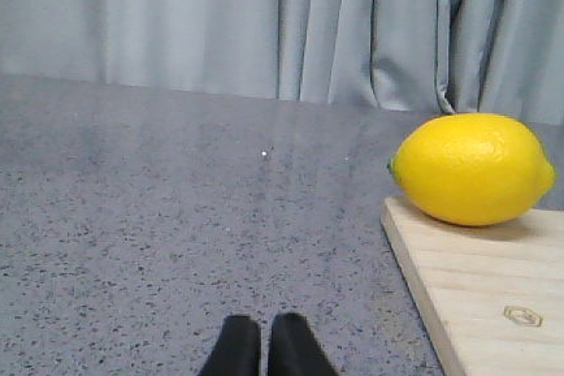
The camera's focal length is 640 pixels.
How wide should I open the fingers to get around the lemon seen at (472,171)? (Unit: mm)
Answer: 79 millimeters
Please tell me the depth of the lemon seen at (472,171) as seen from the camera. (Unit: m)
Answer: 0.356 meters
